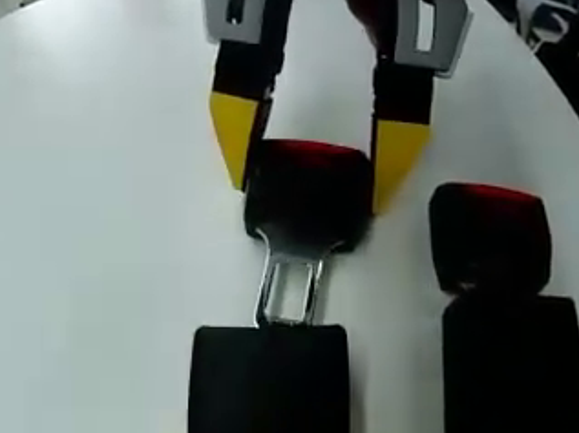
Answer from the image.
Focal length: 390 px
**Question:** distance camera the point at x=61, y=426
Measure in centimeters. A rough figure will do.
**Answer:** 12

**Question:** Depth to the point at x=371, y=413, please. Measure in centimeters. A rough figure will do.
**Answer:** 13

**Question:** How much distance separates the camera from the point at x=282, y=309? Measure in centimeters. A rough figure will do.
**Answer:** 15

